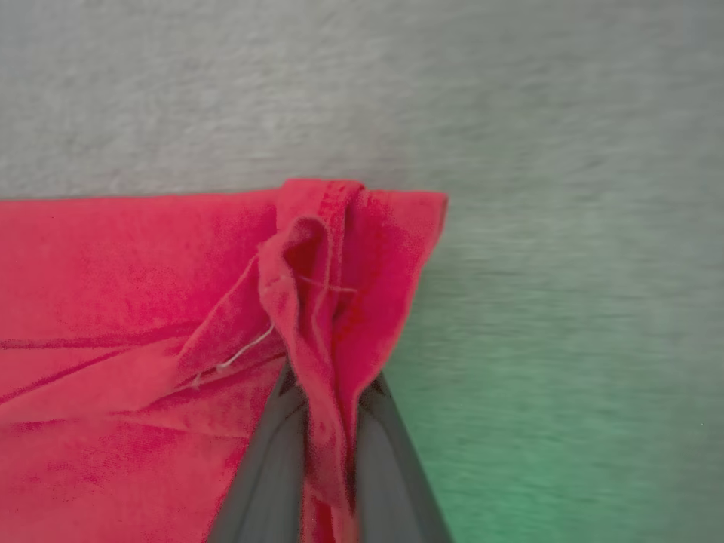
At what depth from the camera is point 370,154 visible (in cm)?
9.7

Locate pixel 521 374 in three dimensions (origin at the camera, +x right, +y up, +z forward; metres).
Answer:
(0.039, -0.025, 0.095)

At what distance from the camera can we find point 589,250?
9.3 centimetres

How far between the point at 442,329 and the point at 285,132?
66 millimetres

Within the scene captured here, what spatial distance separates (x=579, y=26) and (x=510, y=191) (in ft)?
0.144

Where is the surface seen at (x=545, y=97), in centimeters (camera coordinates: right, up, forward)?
(4.4, 4.2, 9.4)

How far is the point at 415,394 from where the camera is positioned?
9.8 centimetres

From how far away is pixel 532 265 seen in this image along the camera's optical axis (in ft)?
0.309

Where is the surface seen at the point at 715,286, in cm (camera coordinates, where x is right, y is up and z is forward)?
(8.0, -0.3, 9.0)

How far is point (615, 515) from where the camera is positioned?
9.4cm

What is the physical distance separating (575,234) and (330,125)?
0.216 ft

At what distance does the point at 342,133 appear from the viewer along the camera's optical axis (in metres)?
0.098

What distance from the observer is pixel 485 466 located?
0.097 meters

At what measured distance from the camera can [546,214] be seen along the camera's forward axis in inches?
3.70

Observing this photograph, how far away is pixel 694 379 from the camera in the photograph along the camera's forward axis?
9.1 centimetres

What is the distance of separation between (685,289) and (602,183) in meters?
0.030

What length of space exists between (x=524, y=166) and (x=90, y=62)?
131 millimetres

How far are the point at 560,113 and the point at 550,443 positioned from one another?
8.0cm
